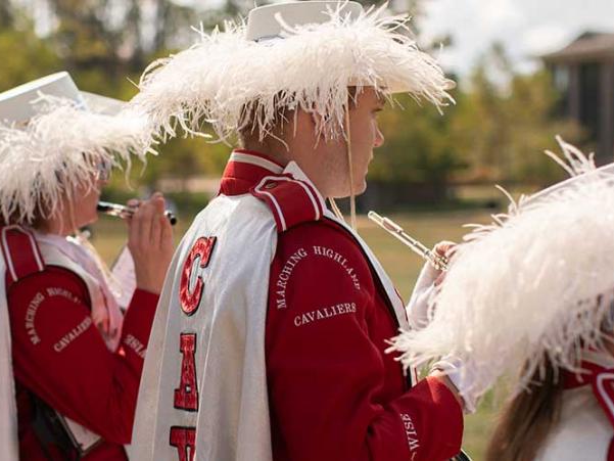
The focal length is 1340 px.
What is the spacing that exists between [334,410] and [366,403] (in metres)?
0.07

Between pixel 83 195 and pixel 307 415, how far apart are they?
66.7 inches

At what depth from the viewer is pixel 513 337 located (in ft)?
8.16

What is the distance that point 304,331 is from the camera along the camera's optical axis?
2.79 metres

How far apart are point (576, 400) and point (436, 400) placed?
0.42 m

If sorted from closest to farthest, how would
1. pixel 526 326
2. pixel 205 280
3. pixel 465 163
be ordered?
pixel 526 326, pixel 205 280, pixel 465 163

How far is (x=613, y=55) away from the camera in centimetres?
7913

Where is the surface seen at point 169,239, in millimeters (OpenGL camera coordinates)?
(-397, -27, -3846)

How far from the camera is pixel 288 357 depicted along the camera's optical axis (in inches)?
111

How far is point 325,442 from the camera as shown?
9.01 feet

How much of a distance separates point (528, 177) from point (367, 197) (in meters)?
9.50

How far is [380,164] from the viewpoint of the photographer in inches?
2503

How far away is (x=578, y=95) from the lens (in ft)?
265

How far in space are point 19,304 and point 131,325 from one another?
386 millimetres

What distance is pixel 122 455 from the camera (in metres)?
4.07

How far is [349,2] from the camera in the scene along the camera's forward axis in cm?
313

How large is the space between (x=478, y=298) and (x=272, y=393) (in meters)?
0.56

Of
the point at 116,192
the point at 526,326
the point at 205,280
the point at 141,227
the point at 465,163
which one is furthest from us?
the point at 465,163

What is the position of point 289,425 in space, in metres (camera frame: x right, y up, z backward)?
(-0.04, -0.41, -2.81)

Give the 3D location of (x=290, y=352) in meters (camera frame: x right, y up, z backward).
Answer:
(-0.03, -0.25, -2.81)

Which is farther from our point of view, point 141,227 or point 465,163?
point 465,163

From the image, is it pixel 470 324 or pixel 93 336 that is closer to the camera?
pixel 470 324

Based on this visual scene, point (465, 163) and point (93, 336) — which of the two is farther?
point (465, 163)
